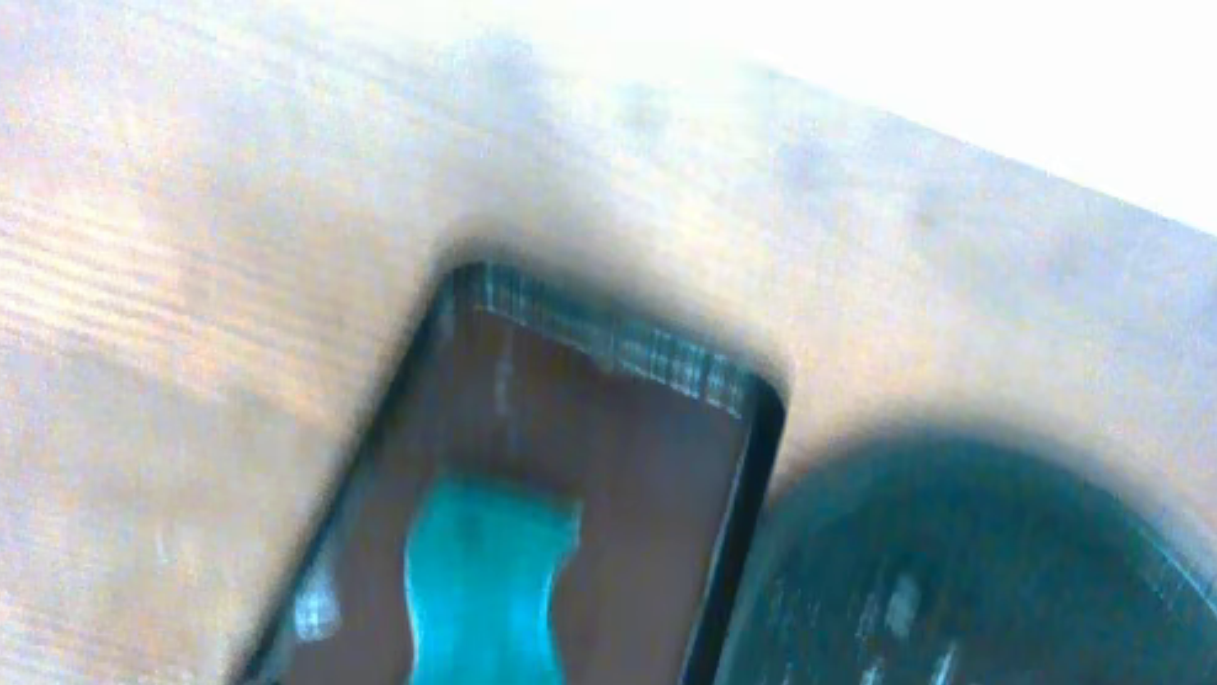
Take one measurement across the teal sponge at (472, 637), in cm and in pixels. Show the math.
Actual size ≈ 6.1 cm
Edges: (413, 629), (555, 649)
Size in pixels = √((555 − 413)² + (649 − 629)²) = 143 px
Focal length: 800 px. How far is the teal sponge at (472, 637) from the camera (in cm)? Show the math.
Distance = focal length × actual size / size in pixels = 800 × 6.1 / 143 = 34.1 cm
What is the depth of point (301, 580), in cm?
35.0
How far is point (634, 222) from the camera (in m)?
0.461
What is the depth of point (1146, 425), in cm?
51.3
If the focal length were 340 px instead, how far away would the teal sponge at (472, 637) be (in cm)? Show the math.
Distance = focal length × actual size / size in pixels = 340 × 6.1 / 143 = 14.5 cm
